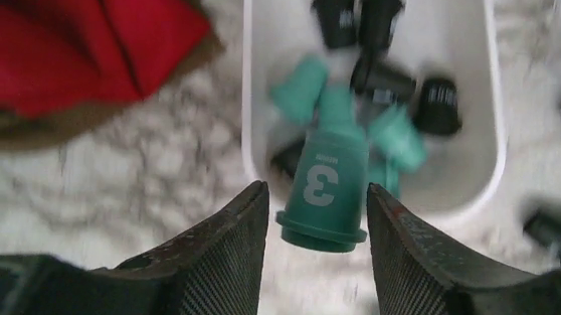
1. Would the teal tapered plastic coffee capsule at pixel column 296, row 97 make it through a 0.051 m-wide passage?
Yep
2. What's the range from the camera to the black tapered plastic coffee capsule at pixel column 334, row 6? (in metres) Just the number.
0.291
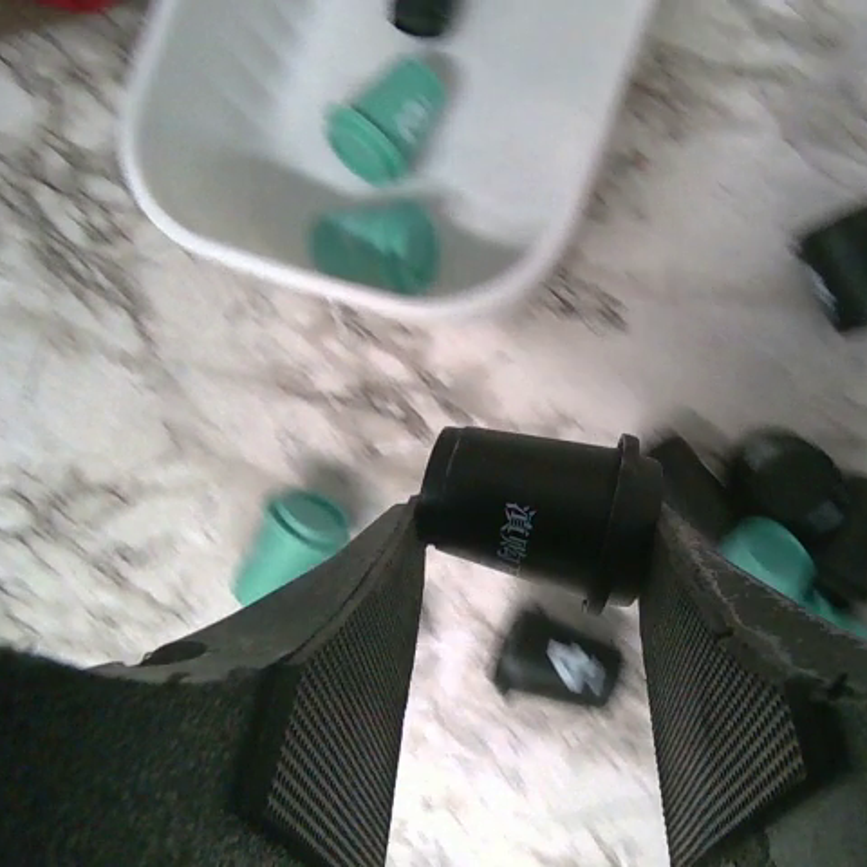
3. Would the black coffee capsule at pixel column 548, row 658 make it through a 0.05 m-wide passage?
Yep
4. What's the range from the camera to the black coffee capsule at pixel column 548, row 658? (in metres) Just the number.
0.245
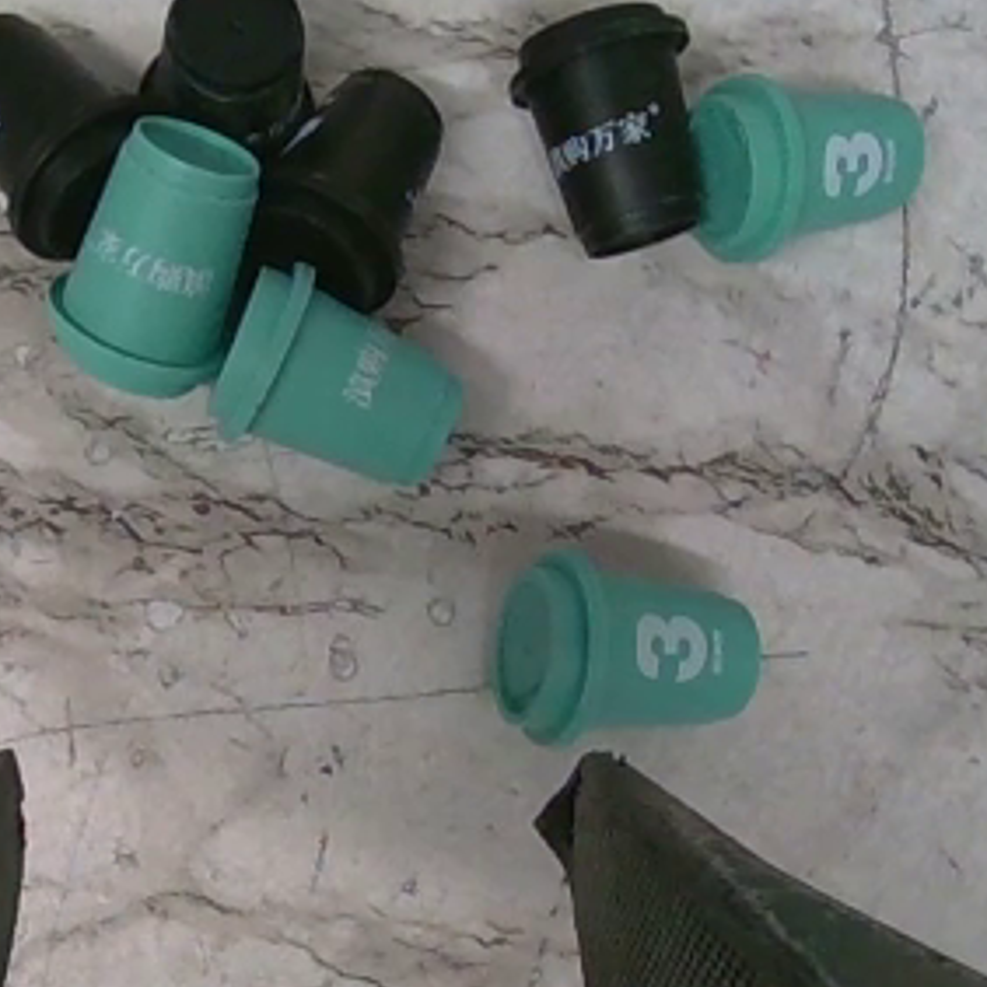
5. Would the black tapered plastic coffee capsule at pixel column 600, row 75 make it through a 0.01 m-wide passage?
Nope
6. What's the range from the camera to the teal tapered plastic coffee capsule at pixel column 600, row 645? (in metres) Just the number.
0.241
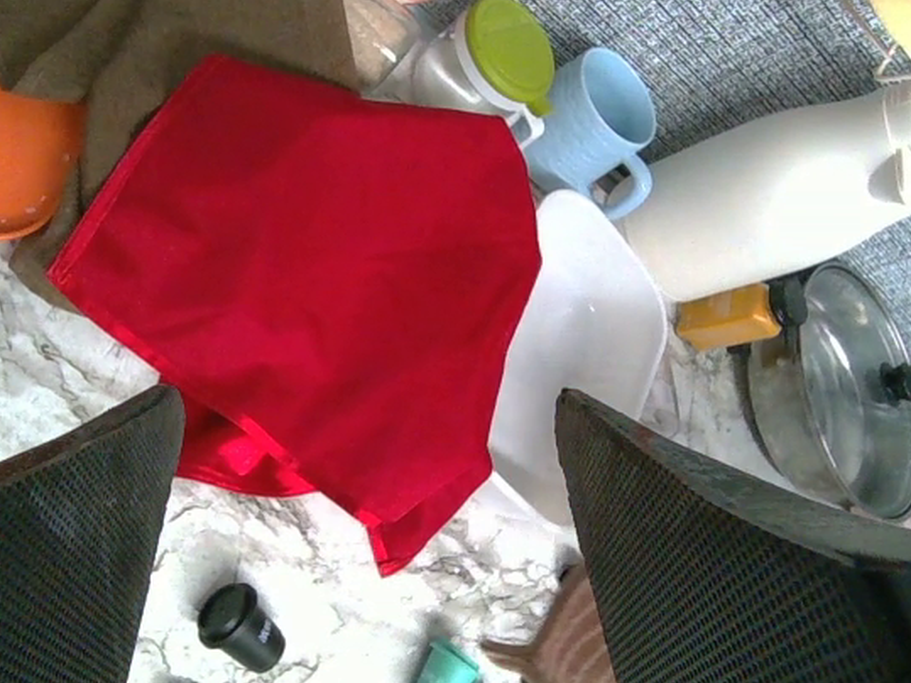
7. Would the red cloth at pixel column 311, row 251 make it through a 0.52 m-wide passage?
Yep
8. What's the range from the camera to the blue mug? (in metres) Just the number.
0.507
